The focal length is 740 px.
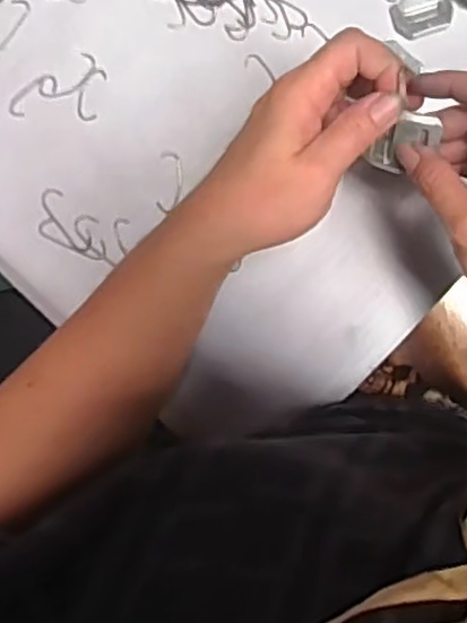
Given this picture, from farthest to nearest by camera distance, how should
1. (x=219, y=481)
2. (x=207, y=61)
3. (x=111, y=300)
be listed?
(x=207, y=61) → (x=111, y=300) → (x=219, y=481)

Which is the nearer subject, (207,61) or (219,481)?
(219,481)

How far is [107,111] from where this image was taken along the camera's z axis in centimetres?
47.2

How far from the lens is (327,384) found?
0.47 meters

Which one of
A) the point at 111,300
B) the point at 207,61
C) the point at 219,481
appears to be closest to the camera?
the point at 219,481

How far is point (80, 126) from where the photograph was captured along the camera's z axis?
47.4 cm

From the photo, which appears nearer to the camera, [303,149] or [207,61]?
[303,149]

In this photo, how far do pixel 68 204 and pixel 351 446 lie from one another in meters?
0.25

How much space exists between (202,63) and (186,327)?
0.20 meters

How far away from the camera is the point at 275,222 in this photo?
0.32m

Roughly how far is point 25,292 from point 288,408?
0.589 ft

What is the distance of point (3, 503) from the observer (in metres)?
0.34

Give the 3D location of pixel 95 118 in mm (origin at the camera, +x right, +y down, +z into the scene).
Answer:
(-84, -122, 472)

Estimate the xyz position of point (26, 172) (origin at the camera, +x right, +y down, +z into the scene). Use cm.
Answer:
(-12.5, -8.9, 48.1)

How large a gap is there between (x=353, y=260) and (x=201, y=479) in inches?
8.23

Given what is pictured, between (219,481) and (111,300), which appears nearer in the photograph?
(219,481)

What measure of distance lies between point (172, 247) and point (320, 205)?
0.221ft

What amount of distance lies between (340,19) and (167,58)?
11.2 cm

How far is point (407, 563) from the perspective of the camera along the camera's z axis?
0.27 metres

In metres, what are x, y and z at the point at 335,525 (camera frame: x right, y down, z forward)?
(0.038, 0.075, 0.278)

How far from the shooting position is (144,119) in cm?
47.1

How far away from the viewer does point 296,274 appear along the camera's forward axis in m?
0.47

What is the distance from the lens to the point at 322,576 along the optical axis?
0.26 m
